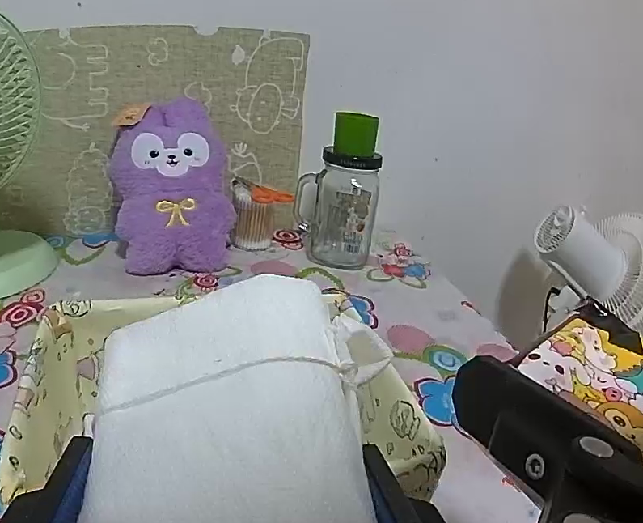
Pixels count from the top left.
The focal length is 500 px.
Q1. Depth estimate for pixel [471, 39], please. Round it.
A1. Roughly 0.71 metres.

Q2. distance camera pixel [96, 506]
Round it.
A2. The camera is 0.08 metres from pixel [96, 506].

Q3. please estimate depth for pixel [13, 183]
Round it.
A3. The depth is 0.57 metres.

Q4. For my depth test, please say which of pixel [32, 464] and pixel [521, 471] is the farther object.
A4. Pixel [32, 464].

